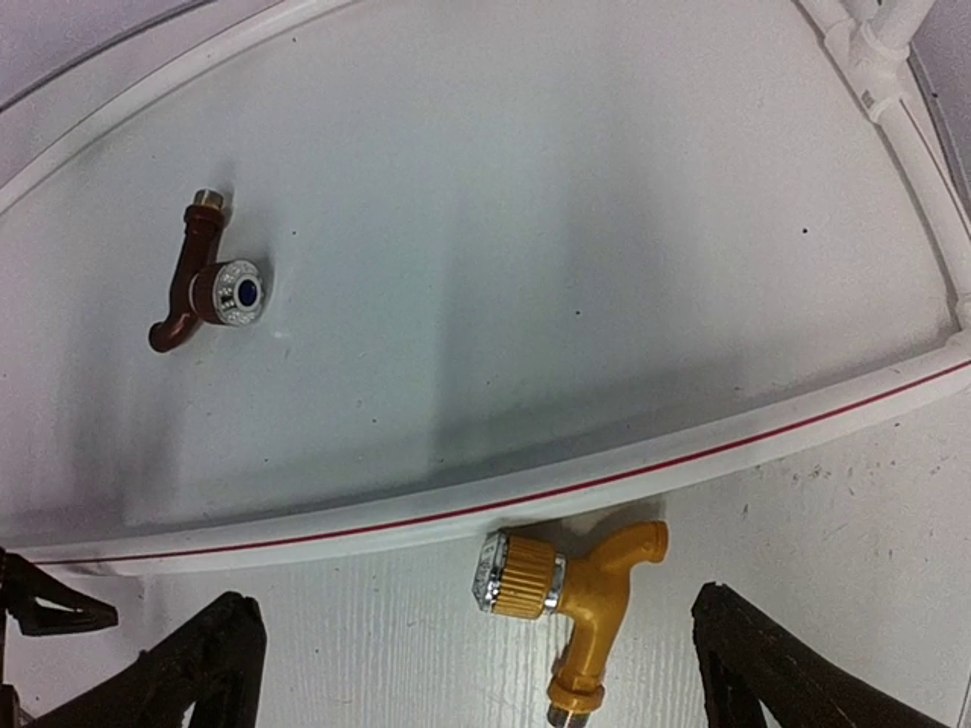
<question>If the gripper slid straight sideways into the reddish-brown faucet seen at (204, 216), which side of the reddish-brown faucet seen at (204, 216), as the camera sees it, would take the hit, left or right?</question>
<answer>right</answer>
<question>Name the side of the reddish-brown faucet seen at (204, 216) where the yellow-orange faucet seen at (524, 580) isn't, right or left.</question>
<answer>left</answer>
